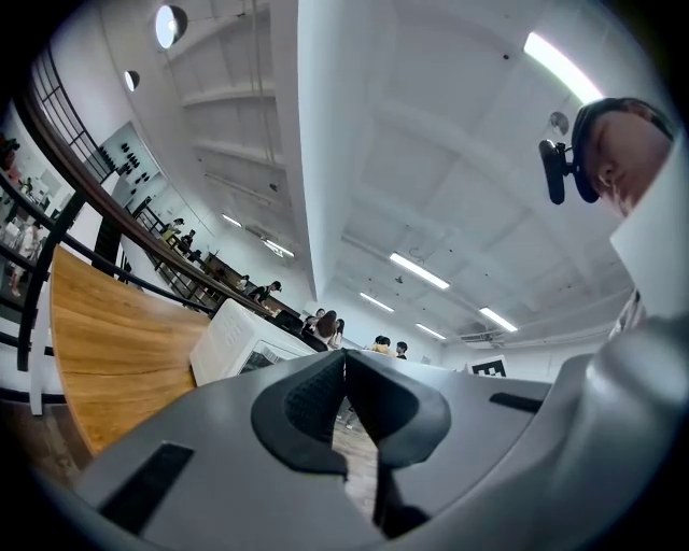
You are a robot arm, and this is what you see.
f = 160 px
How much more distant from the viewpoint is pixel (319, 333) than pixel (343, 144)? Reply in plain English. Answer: Pixel (319, 333) is farther from the camera than pixel (343, 144) by 0.95 m.
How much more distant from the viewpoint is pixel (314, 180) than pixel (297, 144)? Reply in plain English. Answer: Pixel (314, 180) is farther from the camera than pixel (297, 144) by 0.49 m.
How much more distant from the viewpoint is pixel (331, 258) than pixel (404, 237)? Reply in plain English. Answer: Pixel (331, 258) is farther from the camera than pixel (404, 237) by 0.93 m.
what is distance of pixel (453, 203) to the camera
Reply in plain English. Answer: From where the picture was taken, pixel (453, 203) is about 2.27 m away.
